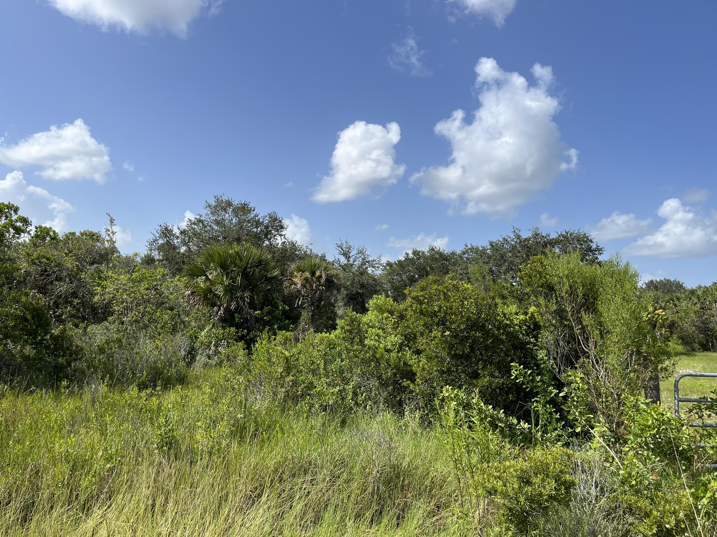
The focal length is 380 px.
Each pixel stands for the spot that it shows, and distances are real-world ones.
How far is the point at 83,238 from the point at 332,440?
13050mm

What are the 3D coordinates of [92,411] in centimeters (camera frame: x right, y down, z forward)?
(-290, 156, 411)

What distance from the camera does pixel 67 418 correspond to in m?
3.87

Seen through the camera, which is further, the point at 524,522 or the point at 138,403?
the point at 138,403

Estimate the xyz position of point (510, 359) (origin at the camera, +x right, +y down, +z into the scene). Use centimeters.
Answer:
(194, 116, 481)

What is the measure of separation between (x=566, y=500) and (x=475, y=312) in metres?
2.66

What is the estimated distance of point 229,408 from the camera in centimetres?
394

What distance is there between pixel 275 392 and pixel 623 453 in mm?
3797

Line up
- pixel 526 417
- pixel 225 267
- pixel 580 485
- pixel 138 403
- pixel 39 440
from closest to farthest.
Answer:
pixel 580 485, pixel 39 440, pixel 138 403, pixel 526 417, pixel 225 267

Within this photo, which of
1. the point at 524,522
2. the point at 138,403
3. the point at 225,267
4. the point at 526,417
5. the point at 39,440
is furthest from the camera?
the point at 225,267

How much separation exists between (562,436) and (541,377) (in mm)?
669

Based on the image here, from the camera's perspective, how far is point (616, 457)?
9.18ft

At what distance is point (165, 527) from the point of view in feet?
7.72

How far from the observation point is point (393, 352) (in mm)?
5660

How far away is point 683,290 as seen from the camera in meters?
38.3

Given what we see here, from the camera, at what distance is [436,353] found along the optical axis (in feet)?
15.6

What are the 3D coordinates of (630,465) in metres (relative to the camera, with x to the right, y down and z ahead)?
(1.80, 1.31, 2.50)

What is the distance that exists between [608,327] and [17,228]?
9903 millimetres

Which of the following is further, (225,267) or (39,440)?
(225,267)

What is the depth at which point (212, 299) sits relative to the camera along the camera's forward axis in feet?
39.3

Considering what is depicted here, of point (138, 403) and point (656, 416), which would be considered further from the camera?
point (138, 403)

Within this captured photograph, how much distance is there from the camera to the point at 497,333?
4.73 metres

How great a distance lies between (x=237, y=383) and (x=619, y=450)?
14.2ft
